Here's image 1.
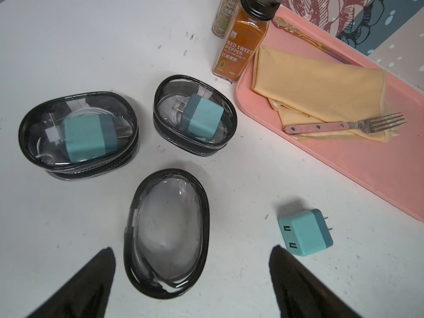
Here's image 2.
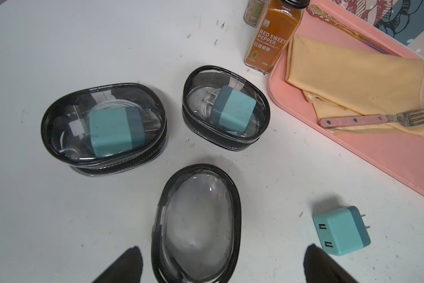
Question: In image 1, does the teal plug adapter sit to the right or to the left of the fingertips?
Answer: right

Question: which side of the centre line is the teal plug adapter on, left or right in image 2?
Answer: right

